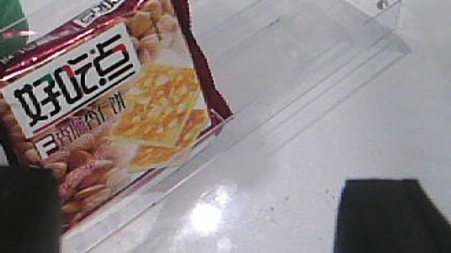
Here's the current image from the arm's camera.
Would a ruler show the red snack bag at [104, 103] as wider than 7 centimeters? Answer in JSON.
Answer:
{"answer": true}
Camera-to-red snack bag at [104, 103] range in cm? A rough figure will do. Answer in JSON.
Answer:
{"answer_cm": 40}
